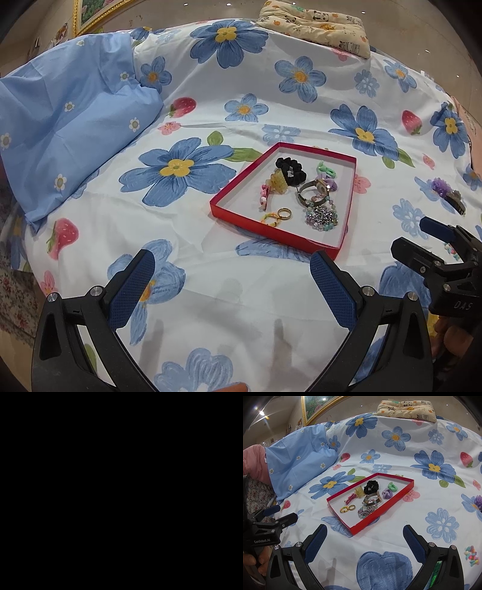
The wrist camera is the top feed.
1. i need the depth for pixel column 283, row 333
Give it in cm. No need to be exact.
approximately 13 cm
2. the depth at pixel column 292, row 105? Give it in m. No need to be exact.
approximately 0.56 m
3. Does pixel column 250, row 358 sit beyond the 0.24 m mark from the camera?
no
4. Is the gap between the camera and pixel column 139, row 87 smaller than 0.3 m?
no
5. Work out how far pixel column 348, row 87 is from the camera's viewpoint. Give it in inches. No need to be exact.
approximately 19 in
